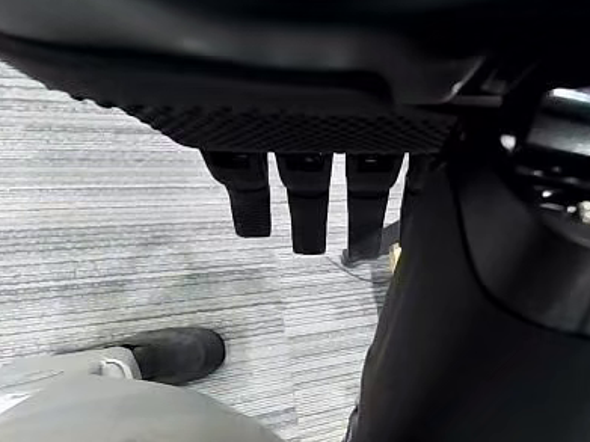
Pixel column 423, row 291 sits 2.2 in from the camera.
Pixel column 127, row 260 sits 24.4 in from the camera.
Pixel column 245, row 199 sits 5.7 in from the camera.
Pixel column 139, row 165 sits 25.2 in from the camera.
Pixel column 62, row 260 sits 23.9 in from the camera.
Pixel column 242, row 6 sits 1.9 in from the camera.
